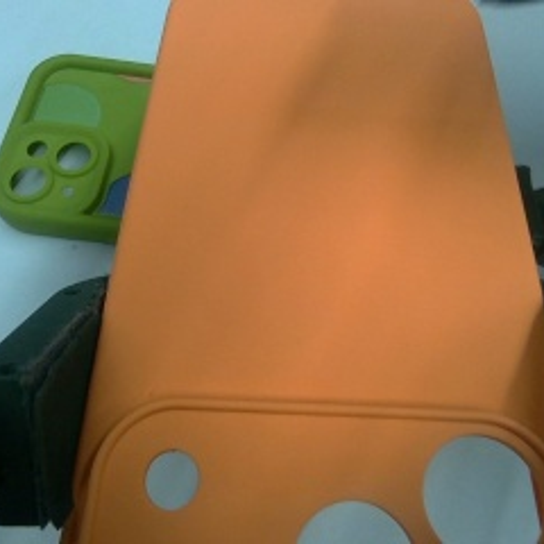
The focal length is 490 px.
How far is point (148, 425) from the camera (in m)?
0.068
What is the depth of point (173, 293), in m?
0.076
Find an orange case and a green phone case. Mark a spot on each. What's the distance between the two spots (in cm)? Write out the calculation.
Orange case: pixel (325, 341), depth ≈ 7.3 cm
Green phone case: pixel (57, 184), depth ≈ 17.6 cm
Offset across the image ≈ 9.4 cm
Depth offset = 17.6 - 7.3 = 10.3 cm
Straight-line distance = sqrt(offset across the image^2 + depth offset^2) = sqrt(9.4^2 + 10.3^2) = 13.9 cm
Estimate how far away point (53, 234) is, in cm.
17.9
